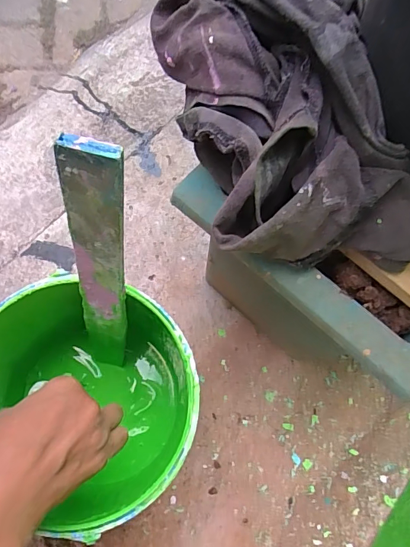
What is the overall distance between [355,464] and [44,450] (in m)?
0.39

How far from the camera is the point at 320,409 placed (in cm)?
50.2

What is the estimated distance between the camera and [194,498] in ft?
1.48

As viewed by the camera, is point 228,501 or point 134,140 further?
point 134,140

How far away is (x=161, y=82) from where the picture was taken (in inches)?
26.17

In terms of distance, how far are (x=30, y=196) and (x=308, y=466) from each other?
50.9 cm

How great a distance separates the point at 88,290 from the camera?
304 millimetres

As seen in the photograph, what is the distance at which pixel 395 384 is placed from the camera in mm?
291

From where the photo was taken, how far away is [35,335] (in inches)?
15.21

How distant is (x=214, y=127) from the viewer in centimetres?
26.1

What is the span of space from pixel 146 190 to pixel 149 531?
0.42 metres

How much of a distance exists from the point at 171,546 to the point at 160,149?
20.05 inches

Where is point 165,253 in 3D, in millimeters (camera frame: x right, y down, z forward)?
(-55, -26, 541)

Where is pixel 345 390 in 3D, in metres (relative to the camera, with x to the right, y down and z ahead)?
(0.170, 0.143, 0.515)

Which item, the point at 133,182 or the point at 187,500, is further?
the point at 133,182

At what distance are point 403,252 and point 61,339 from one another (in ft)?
1.07

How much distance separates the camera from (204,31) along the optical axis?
0.26 meters

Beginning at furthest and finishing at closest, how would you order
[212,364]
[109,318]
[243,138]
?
[212,364]
[109,318]
[243,138]

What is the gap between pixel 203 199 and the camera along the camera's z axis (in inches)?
12.30

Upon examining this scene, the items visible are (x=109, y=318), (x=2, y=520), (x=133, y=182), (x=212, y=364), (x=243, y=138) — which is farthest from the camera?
(x=133, y=182)

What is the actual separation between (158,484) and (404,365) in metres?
0.19

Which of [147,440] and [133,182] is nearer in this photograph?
[147,440]

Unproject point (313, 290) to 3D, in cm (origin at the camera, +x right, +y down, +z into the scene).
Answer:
(7.6, 1.2, 29.8)
